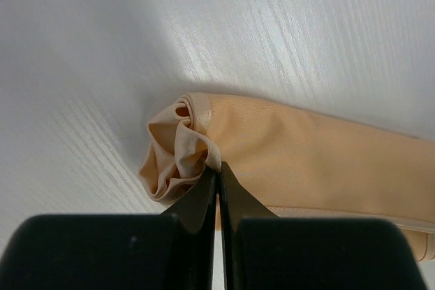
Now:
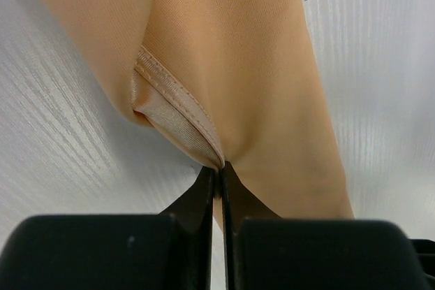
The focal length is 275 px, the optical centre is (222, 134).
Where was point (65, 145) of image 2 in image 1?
hidden
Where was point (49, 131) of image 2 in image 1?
hidden
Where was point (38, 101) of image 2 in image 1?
hidden
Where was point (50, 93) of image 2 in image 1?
hidden
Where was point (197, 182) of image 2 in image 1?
on the gripper
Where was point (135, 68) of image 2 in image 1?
hidden
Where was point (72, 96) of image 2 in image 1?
hidden
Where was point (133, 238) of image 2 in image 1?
on the gripper
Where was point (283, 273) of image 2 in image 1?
on the gripper
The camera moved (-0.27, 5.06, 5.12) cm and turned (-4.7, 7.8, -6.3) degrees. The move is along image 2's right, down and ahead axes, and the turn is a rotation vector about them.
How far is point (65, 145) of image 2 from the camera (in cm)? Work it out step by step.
Match in image 1: hidden, so can't triangulate
Estimated depth ≈ 12.0 cm
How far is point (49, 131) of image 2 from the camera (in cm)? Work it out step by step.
Match in image 1: hidden, so can't triangulate
Estimated depth ≈ 11.5 cm
